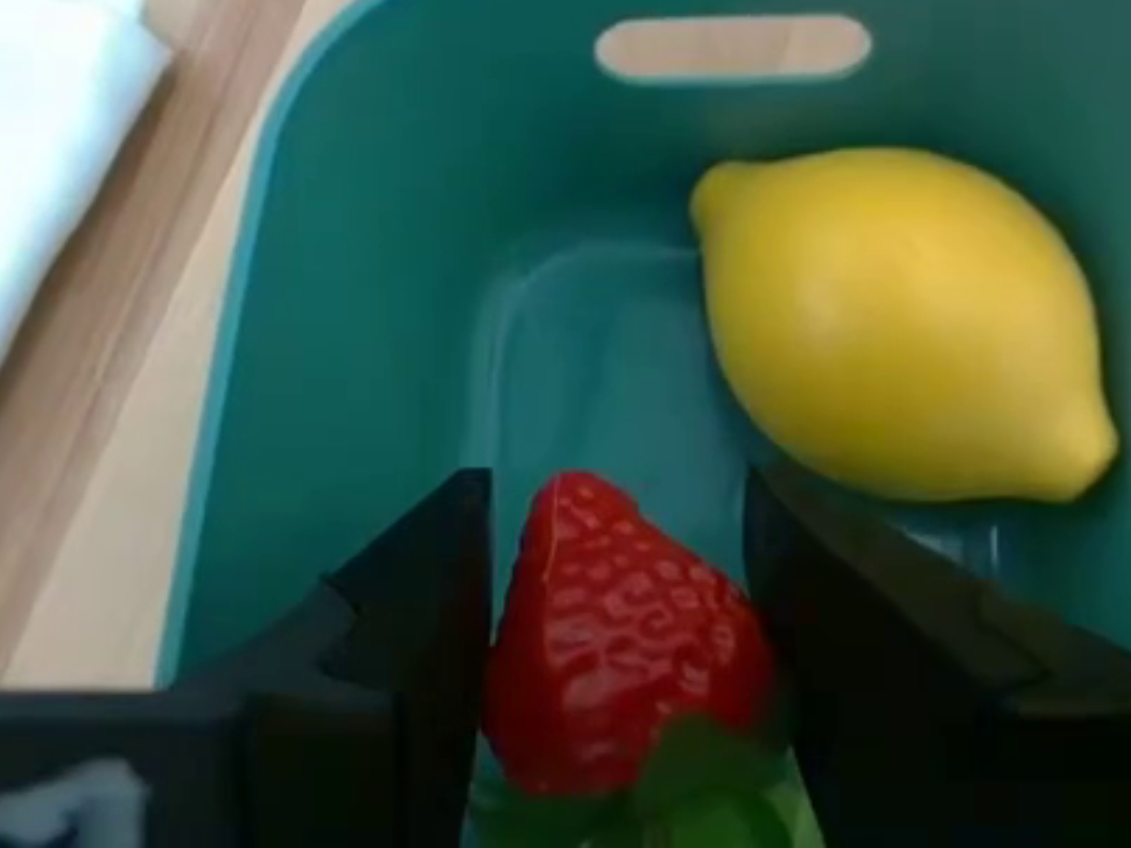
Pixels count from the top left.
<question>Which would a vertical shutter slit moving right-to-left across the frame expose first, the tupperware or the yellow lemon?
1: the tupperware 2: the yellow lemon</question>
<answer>2</answer>
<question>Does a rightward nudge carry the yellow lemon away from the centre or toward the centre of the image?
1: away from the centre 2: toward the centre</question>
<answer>1</answer>
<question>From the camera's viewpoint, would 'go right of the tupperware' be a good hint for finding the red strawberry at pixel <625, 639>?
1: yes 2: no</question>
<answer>1</answer>
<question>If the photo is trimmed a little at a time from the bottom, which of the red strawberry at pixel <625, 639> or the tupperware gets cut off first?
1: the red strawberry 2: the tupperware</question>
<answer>1</answer>
